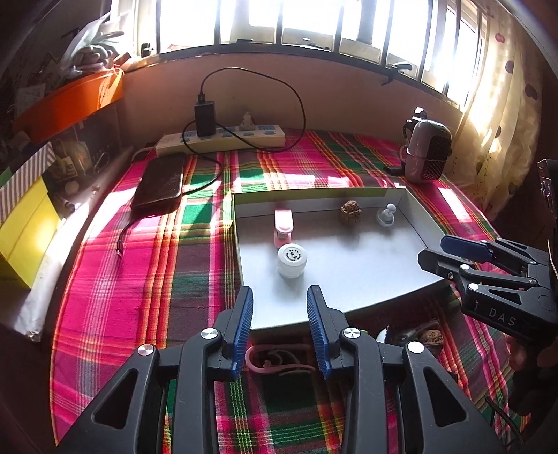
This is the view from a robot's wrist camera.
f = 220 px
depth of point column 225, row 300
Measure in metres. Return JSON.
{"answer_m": 0.177}
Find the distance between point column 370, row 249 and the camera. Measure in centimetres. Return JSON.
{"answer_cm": 22.7}
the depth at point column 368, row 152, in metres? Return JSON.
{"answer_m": 0.437}
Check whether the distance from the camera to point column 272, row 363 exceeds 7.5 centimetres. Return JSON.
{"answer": true}
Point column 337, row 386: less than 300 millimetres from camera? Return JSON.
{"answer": true}
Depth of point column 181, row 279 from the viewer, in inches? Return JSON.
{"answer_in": 7.3}
